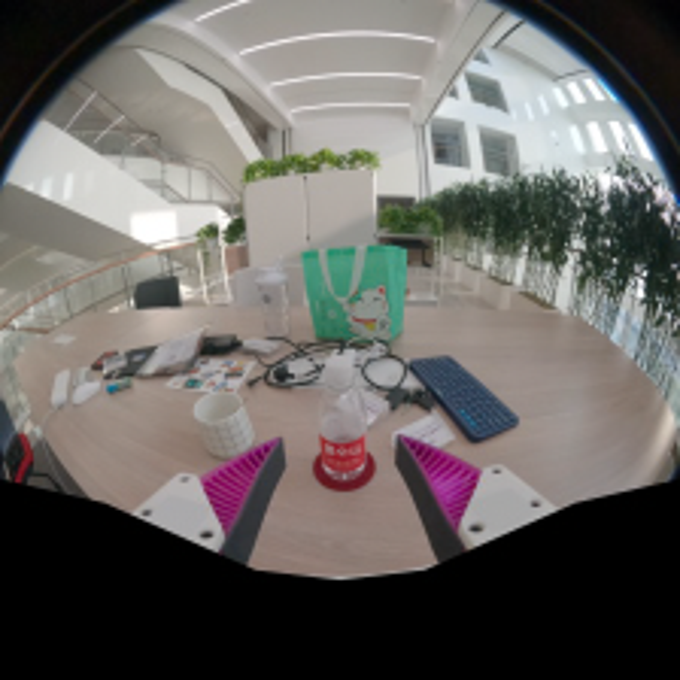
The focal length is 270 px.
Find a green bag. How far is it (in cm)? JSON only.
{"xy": [359, 292], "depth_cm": 66.4}
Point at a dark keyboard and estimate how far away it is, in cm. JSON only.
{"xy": [481, 414], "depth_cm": 41.6}
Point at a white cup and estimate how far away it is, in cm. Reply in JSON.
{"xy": [229, 429], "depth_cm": 34.3}
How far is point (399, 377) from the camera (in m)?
0.557
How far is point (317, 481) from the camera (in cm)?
32.9
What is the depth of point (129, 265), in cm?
300.1
